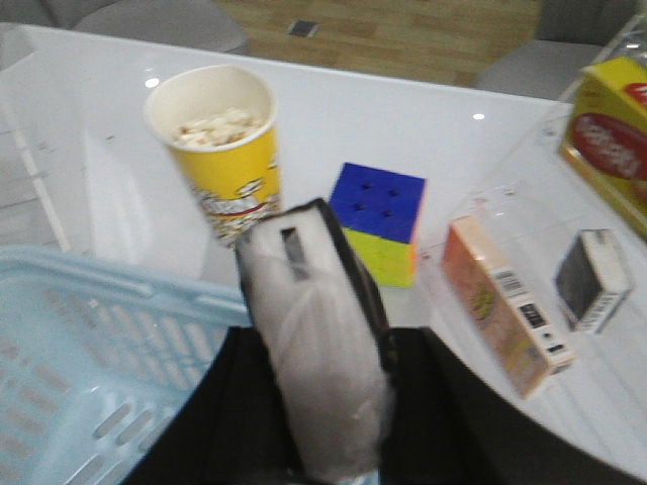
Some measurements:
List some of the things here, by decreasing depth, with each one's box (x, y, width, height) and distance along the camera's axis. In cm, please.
- blue and yellow block: [330, 163, 96, 124]; 47.4 cm
- yellow paper cup: [144, 65, 136, 182]; 46.1 cm
- light blue plastic basket: [0, 246, 249, 239]; 43.7 cm
- yellow red box: [442, 216, 132, 182]; 40.7 cm
- yellow red box: [560, 57, 87, 181]; 38.0 cm
- small white black box: [555, 229, 78, 103]; 36.6 cm

